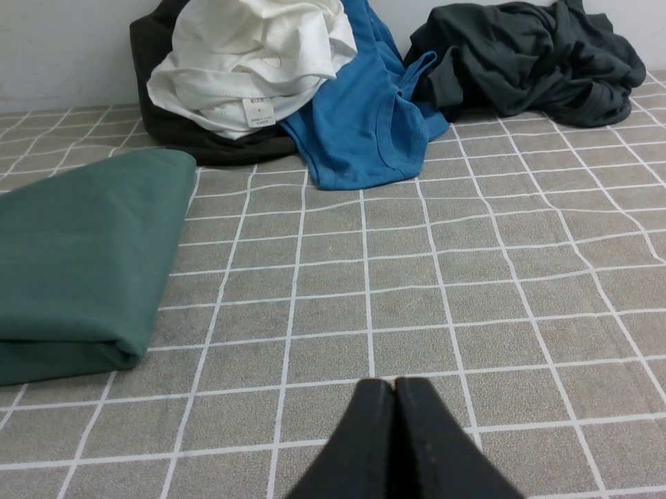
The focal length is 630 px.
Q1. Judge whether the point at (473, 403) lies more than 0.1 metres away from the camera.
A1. Yes

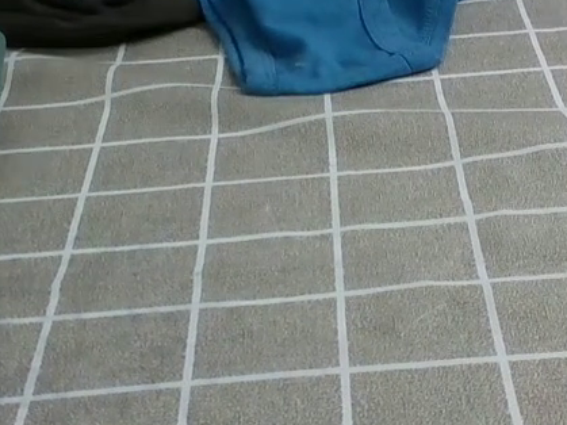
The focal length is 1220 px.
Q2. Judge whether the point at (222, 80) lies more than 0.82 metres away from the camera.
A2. No

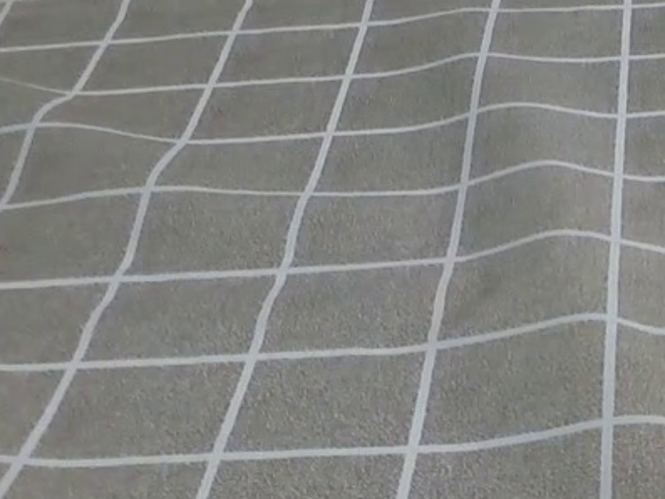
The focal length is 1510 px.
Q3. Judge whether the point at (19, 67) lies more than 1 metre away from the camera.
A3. No

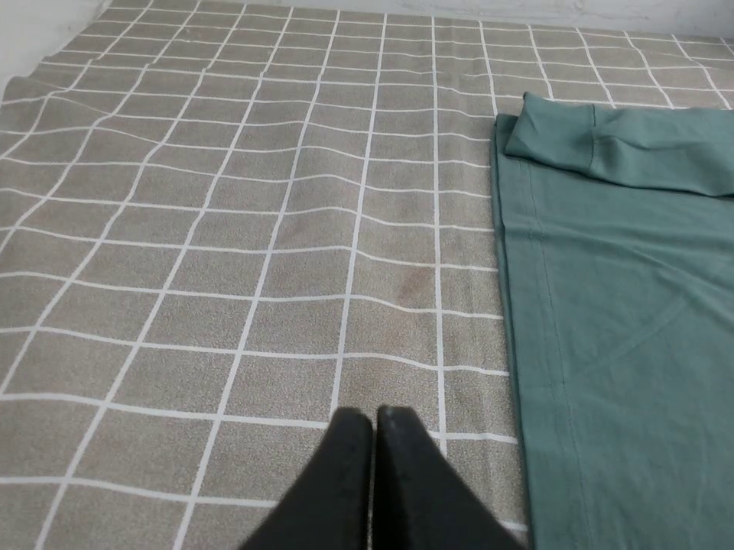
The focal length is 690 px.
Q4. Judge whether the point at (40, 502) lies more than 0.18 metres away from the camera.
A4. Yes

